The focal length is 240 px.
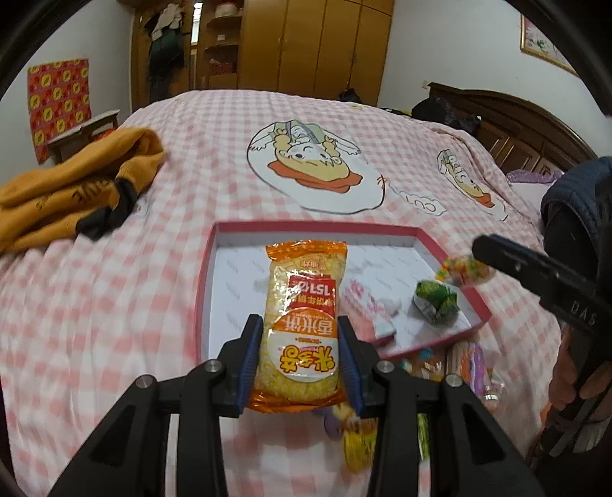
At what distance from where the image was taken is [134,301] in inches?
6.83

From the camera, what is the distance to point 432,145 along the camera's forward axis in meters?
0.64

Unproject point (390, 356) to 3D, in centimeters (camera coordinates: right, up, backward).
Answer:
(6.5, -6.6, -14.3)

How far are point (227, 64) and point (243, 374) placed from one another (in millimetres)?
2999

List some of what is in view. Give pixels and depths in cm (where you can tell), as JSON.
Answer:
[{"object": "green wrapped snack", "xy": [436, 300], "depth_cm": 20.0}, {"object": "folded orange garment", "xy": [76, 184]}, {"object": "pink checked bedspread", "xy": [95, 306]}, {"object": "pink packet", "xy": [367, 310], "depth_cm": 17.1}, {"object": "shallow red box", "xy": [206, 275], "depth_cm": 19.9}, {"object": "orange rice-cracker packet", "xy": [301, 314], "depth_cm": 11.1}]

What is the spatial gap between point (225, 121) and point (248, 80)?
212.8 cm

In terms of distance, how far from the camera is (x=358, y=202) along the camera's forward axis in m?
0.38

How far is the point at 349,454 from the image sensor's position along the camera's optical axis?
117mm

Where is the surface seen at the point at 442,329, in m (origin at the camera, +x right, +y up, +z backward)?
(0.155, -0.072, -0.205)

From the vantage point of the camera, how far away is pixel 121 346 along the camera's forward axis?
0.14 m

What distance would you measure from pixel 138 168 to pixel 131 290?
230 mm

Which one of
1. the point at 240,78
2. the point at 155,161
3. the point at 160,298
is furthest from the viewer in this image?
the point at 240,78

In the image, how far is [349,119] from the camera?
0.58 m

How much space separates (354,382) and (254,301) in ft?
0.48

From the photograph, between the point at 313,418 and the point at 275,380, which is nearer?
the point at 275,380

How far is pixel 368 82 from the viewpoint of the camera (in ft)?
6.78

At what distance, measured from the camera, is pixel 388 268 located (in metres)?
0.27

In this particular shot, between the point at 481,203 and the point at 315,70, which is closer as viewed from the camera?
the point at 481,203
